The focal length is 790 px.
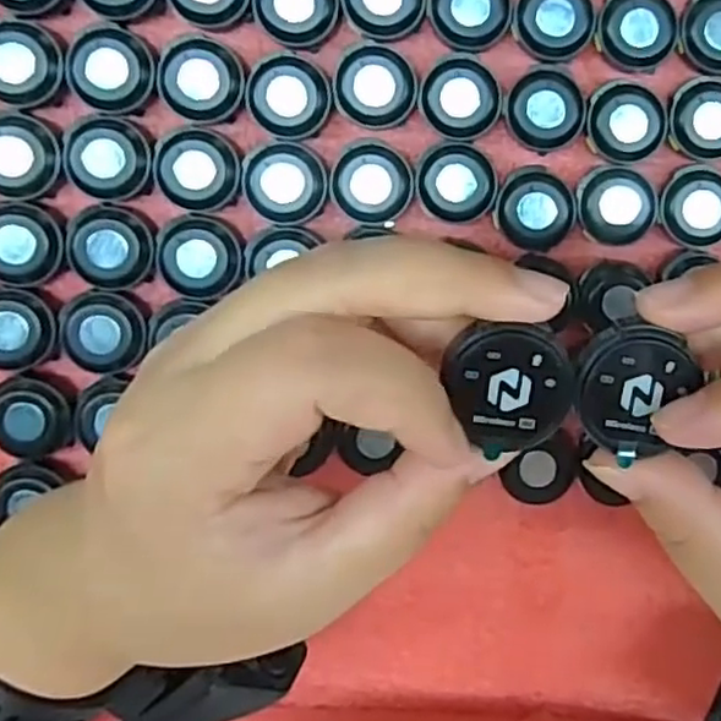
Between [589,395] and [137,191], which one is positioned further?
[137,191]

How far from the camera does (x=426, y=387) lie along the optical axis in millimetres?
161

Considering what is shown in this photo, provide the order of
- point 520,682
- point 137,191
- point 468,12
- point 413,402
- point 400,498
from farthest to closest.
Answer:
1. point 520,682
2. point 137,191
3. point 468,12
4. point 400,498
5. point 413,402

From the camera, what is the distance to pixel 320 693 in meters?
0.338

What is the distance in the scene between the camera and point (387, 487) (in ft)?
0.600

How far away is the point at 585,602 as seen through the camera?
0.315 meters

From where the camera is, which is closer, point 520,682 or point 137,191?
point 137,191

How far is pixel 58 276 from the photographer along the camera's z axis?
0.308 m

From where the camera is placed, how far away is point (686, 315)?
16.4 cm

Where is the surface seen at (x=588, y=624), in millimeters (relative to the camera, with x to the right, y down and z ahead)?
(92, 103, 317)

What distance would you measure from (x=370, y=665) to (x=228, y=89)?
0.224 meters

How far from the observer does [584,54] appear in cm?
27.2

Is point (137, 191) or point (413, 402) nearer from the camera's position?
point (413, 402)

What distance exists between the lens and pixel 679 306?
0.538 feet

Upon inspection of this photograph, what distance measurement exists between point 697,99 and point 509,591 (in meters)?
0.201

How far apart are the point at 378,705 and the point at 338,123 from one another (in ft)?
0.739

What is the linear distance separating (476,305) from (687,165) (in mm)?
154

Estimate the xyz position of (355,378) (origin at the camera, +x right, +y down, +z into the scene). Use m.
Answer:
(0.000, 0.003, 0.153)

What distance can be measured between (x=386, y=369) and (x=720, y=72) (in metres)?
0.198

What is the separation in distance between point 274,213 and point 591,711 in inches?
9.21

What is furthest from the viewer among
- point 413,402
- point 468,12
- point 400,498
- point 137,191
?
point 137,191

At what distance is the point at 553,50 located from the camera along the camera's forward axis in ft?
0.871

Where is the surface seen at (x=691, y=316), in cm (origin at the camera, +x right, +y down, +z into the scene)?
(7.3, -0.9, 16.4)
